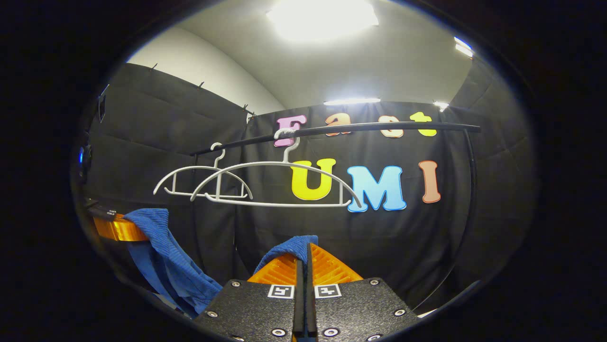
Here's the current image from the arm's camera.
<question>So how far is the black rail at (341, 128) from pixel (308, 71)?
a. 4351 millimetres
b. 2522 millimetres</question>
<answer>b. 2522 millimetres</answer>
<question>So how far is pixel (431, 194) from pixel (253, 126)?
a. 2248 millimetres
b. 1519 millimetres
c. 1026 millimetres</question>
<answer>b. 1519 millimetres</answer>
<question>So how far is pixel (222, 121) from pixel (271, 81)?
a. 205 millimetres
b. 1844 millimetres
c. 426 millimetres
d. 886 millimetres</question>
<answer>b. 1844 millimetres</answer>
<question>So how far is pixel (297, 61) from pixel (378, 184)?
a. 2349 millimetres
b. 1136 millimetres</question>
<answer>a. 2349 millimetres</answer>
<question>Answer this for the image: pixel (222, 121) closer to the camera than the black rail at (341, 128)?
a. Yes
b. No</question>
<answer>b. No</answer>
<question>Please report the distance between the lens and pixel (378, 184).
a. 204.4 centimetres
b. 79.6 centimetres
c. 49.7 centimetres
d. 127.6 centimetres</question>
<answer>b. 79.6 centimetres</answer>
